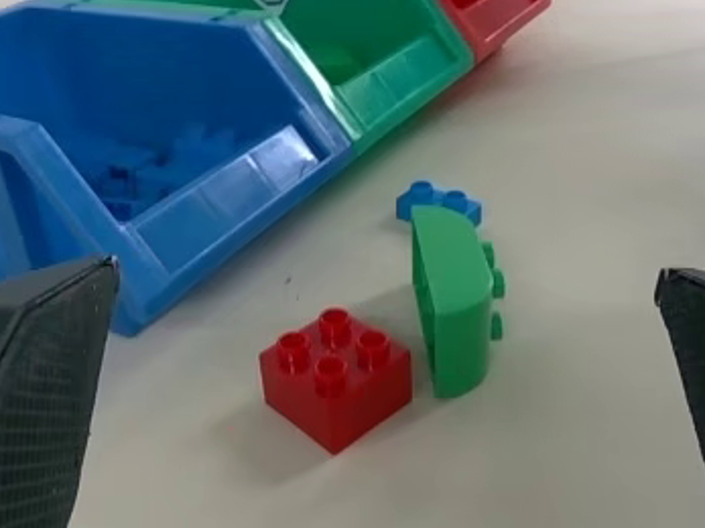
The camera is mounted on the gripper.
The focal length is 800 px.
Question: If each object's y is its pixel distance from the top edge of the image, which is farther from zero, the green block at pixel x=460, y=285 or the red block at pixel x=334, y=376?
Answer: the red block

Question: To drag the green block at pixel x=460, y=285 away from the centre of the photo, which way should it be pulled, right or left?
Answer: right

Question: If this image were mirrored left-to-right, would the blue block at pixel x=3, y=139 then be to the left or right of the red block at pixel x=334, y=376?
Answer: right

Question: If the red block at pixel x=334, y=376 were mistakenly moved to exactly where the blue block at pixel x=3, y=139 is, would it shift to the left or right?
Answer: left

